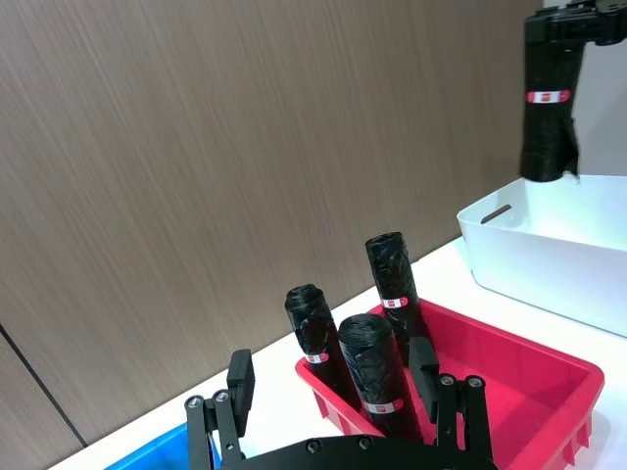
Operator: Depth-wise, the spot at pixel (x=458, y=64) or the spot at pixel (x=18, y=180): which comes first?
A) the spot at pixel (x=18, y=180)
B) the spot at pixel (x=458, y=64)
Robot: A)
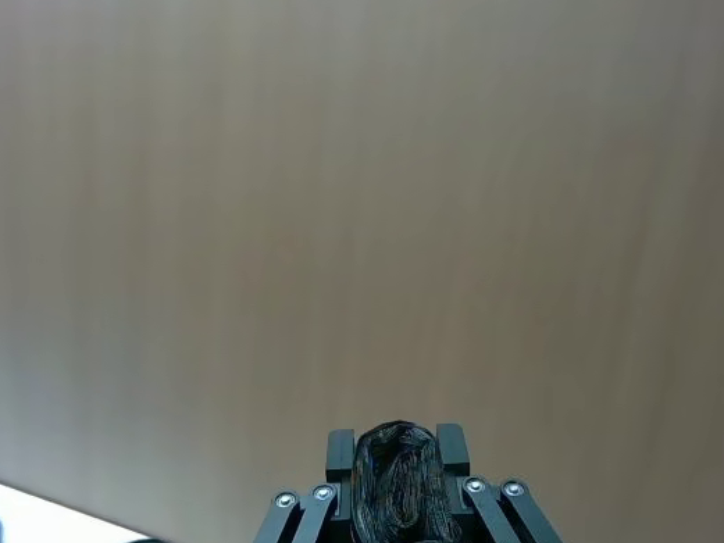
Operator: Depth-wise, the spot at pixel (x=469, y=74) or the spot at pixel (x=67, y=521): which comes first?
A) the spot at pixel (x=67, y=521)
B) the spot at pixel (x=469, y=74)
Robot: B)
